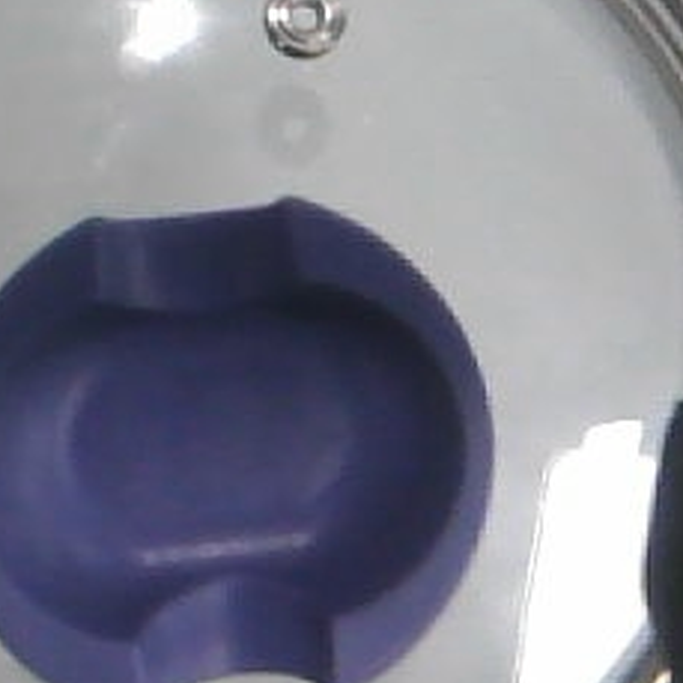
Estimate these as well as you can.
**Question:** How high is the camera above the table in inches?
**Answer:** roughly 8.5 inches

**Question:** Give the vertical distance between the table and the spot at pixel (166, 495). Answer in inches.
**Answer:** roughly 2.0 inches

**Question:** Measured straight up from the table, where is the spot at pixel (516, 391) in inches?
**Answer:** roughly 0.0 inches

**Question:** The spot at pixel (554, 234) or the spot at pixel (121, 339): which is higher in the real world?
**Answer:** the spot at pixel (121, 339)

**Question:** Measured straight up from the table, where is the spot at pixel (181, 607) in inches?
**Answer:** roughly 2.1 inches

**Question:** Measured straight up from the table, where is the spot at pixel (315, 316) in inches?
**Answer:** roughly 2.1 inches

